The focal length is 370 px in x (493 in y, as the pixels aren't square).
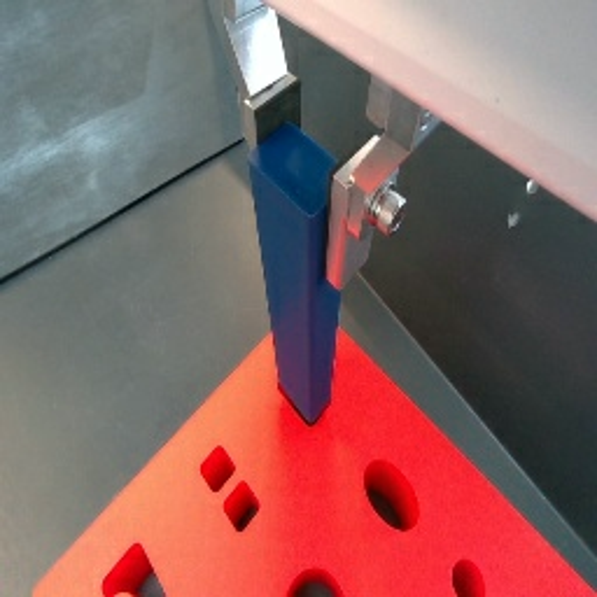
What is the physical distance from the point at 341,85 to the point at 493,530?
0.983 ft

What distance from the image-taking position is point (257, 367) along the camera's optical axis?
27.2cm

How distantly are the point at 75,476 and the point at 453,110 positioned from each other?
1.079 ft

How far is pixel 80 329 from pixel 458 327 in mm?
347

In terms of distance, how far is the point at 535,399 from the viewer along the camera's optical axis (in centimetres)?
26.1

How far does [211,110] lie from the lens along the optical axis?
0.456 m

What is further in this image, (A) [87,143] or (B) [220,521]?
(A) [87,143]

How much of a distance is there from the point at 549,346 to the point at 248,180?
12.82 inches

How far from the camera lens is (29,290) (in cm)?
37.7

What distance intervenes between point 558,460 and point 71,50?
0.544 meters

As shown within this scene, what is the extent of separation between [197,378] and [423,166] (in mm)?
234

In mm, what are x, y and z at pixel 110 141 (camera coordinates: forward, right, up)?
(414, -208, 135)

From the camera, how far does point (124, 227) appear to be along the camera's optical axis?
411mm

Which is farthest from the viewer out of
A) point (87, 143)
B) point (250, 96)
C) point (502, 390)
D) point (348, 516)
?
point (87, 143)

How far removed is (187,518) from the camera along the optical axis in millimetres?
226

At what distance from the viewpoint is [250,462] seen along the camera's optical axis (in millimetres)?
240

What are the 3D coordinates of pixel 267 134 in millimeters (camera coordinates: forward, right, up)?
(133, -9, 45)

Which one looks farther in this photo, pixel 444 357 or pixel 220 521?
pixel 444 357

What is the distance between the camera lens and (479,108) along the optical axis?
6.7 cm

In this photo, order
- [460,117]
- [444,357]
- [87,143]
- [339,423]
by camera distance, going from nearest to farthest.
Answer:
[460,117] → [339,423] → [444,357] → [87,143]

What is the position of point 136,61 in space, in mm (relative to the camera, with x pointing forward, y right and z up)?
(423, -182, 209)

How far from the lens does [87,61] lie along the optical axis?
40.5 cm

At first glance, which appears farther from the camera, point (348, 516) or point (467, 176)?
point (467, 176)
